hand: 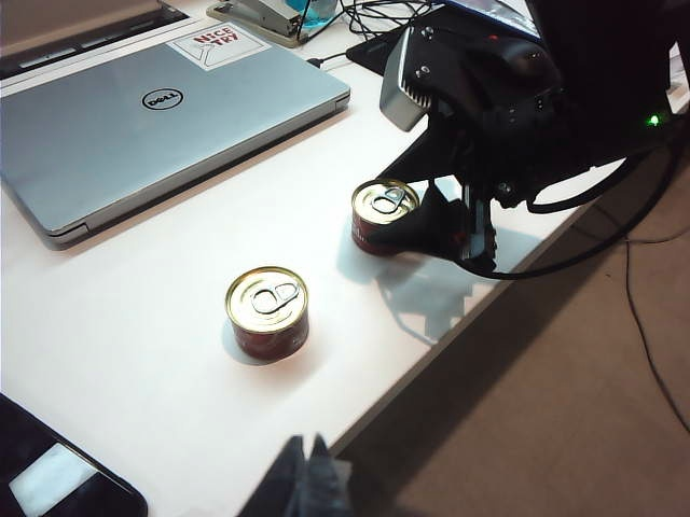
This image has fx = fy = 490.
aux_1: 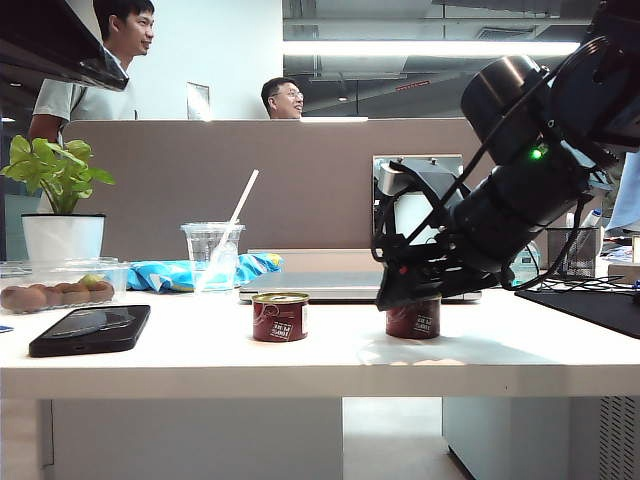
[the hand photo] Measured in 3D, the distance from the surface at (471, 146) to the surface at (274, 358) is 190 millimeters.
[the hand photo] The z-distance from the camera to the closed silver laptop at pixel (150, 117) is 477 millimeters.
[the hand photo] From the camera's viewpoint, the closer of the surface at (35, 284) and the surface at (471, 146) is the surface at (471, 146).
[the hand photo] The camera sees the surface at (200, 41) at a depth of 582 millimeters.
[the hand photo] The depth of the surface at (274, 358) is 327 millimeters.
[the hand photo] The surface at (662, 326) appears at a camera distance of 1164 millimeters.
